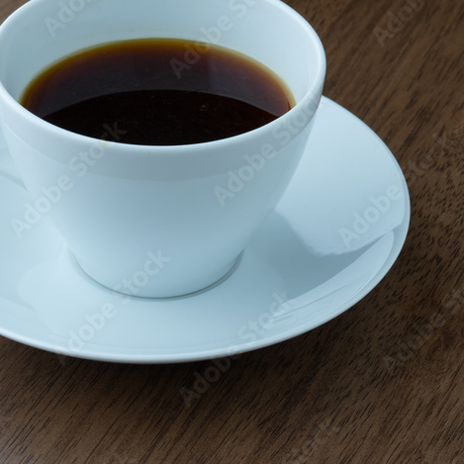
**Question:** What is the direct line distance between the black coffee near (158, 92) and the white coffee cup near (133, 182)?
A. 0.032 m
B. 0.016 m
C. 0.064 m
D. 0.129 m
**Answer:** C.

